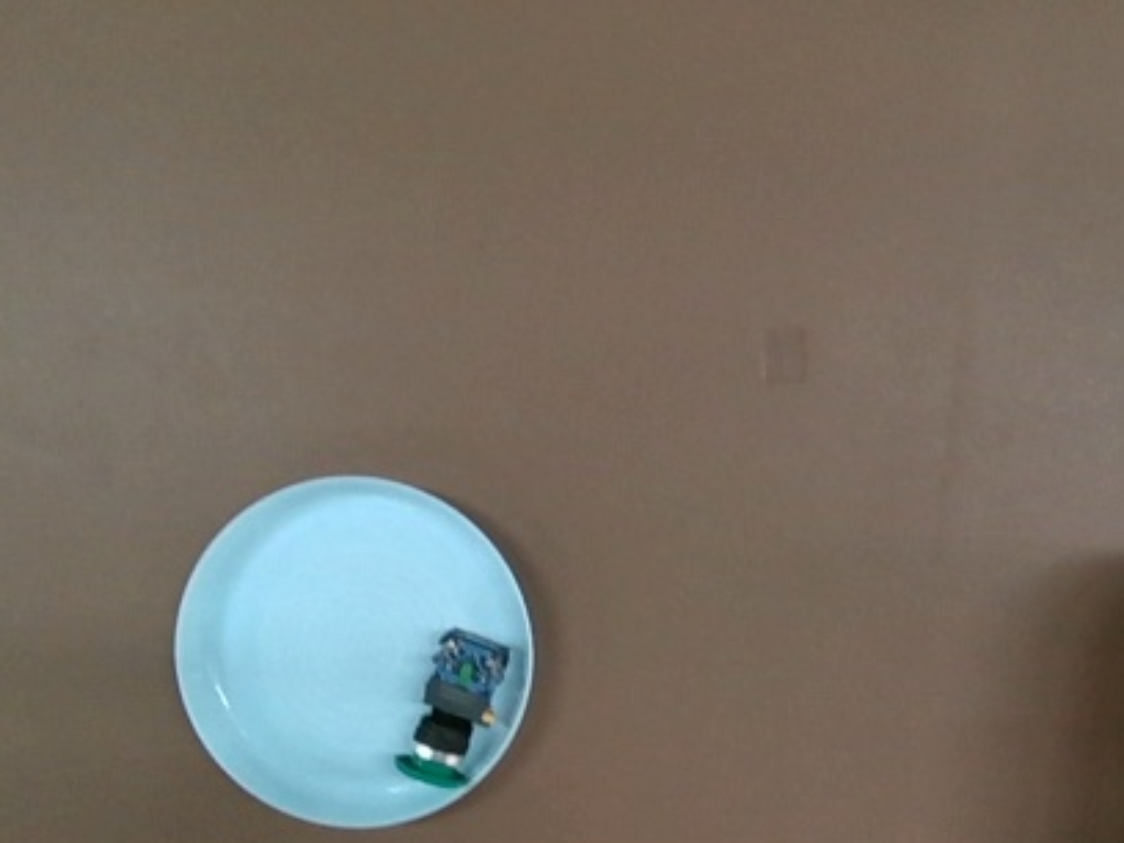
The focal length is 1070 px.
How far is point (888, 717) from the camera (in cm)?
58.9
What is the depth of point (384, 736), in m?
0.57
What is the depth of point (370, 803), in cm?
57.0
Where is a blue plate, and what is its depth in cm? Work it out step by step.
Position in the image: (304, 657)
Endpoints: (174, 652), (533, 652)
Span in the image = 533 - 174 = 359 px
True span ≈ 18.5 cm
Distance = focal length · true span / span in the image = 1070 · 18.5 / 359 = 55.1 cm
